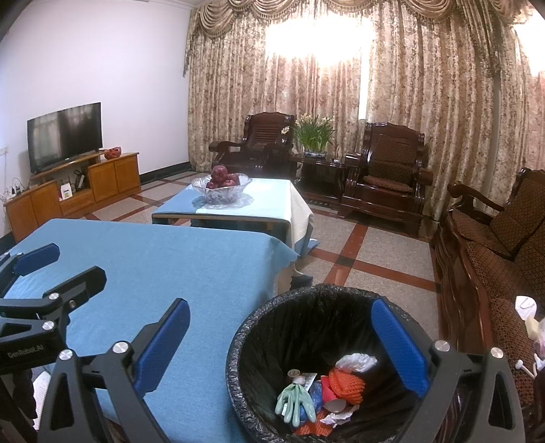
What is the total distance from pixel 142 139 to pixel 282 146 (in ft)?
7.575

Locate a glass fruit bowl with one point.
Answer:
[223,192]

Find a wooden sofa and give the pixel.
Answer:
(502, 248)

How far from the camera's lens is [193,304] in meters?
0.421

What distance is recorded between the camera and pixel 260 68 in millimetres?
2780

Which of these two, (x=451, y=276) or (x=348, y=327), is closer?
(x=348, y=327)

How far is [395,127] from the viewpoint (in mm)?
2142

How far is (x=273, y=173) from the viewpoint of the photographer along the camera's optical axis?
2588 mm

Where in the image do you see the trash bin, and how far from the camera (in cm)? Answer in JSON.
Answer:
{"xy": [265, 318], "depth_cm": 36.5}

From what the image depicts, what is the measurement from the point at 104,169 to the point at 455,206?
12.607 ft

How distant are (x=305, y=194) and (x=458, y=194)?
1.580 m

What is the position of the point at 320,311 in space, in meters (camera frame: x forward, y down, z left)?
(0.418, 0.178, -0.095)

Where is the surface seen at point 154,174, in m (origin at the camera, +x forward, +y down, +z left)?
(3.473, -0.828, 2.032)

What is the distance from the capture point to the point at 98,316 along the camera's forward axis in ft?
1.138

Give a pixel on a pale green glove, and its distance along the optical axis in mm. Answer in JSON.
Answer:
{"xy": [293, 401], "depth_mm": 349}

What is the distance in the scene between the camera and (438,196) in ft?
7.103

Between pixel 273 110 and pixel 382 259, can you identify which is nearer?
pixel 382 259

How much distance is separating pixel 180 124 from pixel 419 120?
3826mm

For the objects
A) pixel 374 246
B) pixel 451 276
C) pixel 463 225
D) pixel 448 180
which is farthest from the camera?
pixel 448 180

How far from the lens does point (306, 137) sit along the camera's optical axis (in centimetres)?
223.1

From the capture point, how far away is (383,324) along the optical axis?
0.096m

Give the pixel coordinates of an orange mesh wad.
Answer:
(345, 382)
